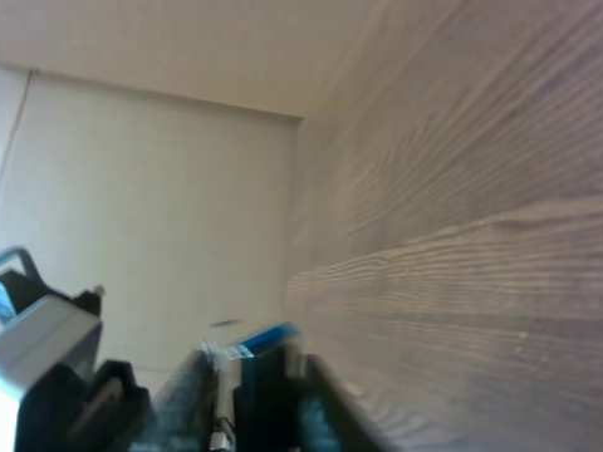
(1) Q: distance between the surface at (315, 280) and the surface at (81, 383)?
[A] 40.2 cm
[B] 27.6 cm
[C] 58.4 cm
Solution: [C]
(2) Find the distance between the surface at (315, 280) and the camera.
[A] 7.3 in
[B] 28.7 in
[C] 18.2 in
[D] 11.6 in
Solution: [B]
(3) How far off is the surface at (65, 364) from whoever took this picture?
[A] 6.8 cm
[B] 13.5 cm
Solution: [B]
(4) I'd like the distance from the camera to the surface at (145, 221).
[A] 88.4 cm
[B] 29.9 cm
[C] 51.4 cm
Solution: [A]
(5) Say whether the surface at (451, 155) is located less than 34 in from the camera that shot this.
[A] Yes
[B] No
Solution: [A]
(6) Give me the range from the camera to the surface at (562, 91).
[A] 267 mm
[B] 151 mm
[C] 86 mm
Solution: [A]
